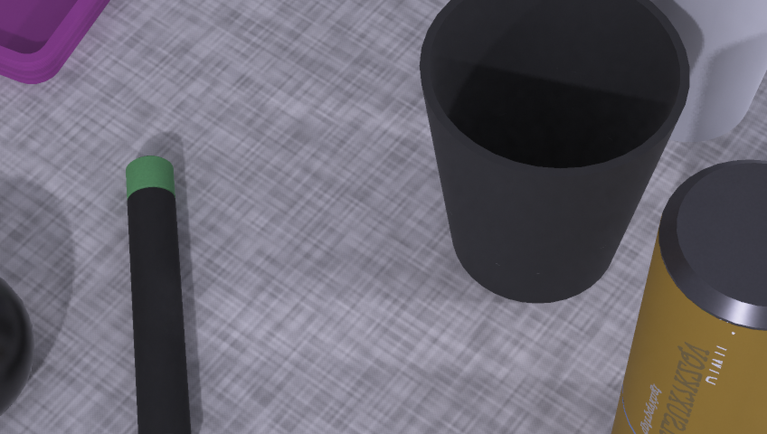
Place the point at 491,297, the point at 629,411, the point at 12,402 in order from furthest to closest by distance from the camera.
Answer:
1. the point at 491,297
2. the point at 12,402
3. the point at 629,411

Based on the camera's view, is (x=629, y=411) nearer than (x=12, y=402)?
Yes

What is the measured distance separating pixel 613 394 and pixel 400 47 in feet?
0.543

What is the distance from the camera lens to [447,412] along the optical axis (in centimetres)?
56.6

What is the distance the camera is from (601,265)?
580 mm

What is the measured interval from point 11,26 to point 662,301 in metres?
0.311

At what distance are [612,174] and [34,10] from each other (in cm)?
26.1

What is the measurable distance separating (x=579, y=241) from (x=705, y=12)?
8.6cm

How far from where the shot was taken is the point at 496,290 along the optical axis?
23.18 inches

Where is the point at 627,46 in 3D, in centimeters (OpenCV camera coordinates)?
(7.9, -5.6, 55.8)

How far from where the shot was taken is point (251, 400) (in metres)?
0.569

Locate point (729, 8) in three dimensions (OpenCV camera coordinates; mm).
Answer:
(112, -67, 553)

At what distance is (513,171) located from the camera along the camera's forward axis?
0.508m

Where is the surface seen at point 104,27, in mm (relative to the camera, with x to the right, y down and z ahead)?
(-107, -73, 660)

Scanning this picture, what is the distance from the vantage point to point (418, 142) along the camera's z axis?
628mm

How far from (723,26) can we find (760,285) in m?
0.151

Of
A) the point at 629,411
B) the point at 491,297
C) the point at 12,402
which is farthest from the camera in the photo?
the point at 491,297

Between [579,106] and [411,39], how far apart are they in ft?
0.303

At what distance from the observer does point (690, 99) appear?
0.603 metres

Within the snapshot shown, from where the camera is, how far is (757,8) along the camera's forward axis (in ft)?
1.822

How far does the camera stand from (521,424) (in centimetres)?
56.3

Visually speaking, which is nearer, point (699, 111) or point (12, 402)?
point (12, 402)
